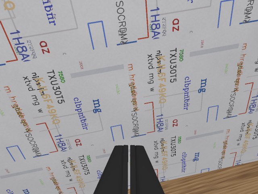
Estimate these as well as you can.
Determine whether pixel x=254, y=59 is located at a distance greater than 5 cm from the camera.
yes
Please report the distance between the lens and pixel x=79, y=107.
The distance between the lens and pixel x=79, y=107 is 11.2 cm.
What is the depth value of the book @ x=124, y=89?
The book @ x=124, y=89 sits 11.1 cm from the camera.
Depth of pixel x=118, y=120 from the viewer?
The scene depth at pixel x=118, y=120 is 12.2 cm.
